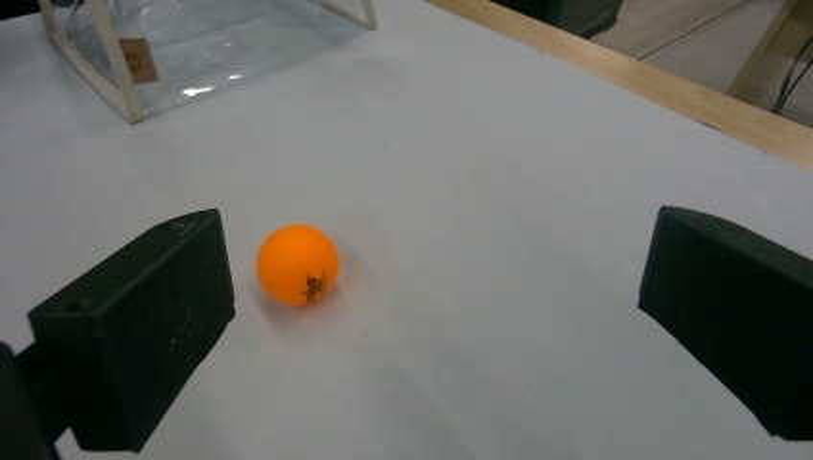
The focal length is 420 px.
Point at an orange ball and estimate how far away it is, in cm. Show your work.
Pixel: (298, 255)
Opposite edges: (257, 265), (338, 265)
Size in the image = 338 - 257 = 81 px
True size ≈ 3.8 cm
Distance = focal length · true size / size in the image = 420 · 3.8 / 81 = 19.7 cm
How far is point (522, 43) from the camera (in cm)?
44.0
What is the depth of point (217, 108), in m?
0.336
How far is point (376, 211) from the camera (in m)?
0.261
